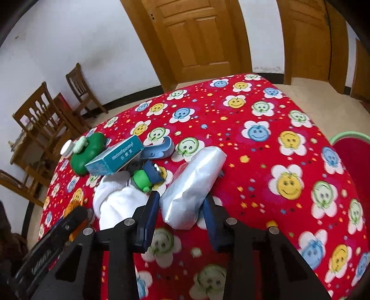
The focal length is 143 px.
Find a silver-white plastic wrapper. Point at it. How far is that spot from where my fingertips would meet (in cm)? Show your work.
Where the fingertips would meet: at (182, 197), depth ≈ 12.9 cm
Silver-white plastic wrapper: at (191, 184), depth ≈ 10.3 cm
Forward = object depth - fingertip depth = 10.3 - 12.9 = -2.6 cm
Right of the fingertips ≈ 0.6 cm
Down from the fingertips ≈ -1.7 cm
Straight-line distance = sqrt(forward^2 + right^2 + down^2) = sqrt((-2.6)^2 + 0.6^2 + (-1.7)^2) = 3.2 cm
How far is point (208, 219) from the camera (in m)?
0.09
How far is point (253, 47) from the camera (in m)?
0.87
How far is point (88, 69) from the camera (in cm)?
127.8
